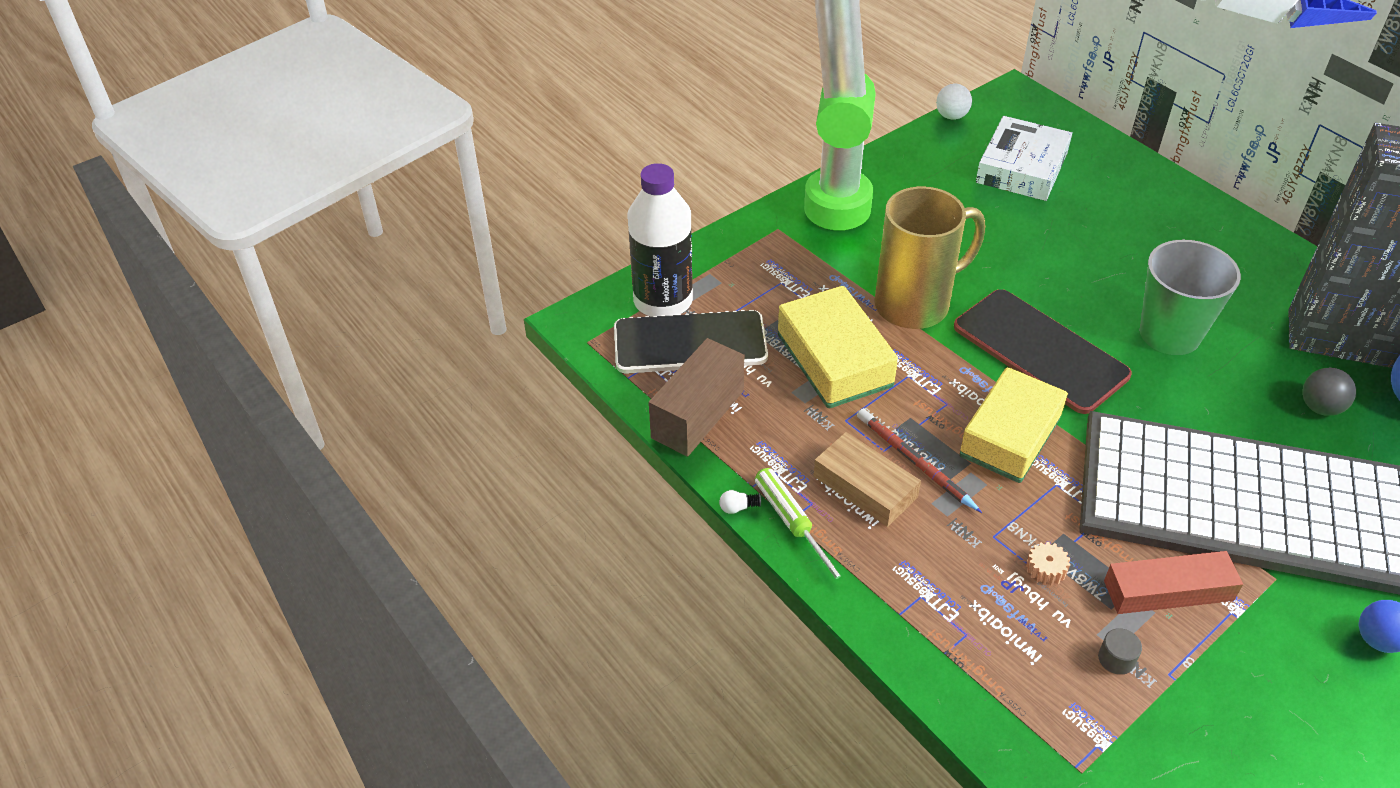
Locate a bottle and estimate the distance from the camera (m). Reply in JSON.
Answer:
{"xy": [660, 245], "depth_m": 1.154}

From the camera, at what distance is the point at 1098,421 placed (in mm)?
1107

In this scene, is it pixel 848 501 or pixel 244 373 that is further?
pixel 848 501

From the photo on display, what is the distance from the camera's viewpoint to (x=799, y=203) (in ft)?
4.40

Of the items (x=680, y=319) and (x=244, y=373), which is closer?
(x=244, y=373)

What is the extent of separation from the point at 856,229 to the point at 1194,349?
0.35 meters

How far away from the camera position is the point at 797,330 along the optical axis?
1153mm

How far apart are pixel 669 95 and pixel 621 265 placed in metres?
0.56

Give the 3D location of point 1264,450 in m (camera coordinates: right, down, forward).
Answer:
(0.485, 0.049, 1.078)

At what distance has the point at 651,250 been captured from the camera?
116.0cm

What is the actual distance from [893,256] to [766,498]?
26.3cm

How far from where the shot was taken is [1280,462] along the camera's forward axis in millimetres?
1073

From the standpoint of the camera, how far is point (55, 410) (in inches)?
83.21

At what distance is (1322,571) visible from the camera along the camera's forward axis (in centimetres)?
100.0

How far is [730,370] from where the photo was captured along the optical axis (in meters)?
1.11

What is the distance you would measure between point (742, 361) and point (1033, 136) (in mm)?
480

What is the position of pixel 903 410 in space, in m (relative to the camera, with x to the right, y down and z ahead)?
(0.184, 0.015, 1.137)

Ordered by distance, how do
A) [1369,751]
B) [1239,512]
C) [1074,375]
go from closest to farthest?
[1369,751] → [1239,512] → [1074,375]

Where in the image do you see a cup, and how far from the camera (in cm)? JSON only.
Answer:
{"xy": [1179, 312], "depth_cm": 113.4}
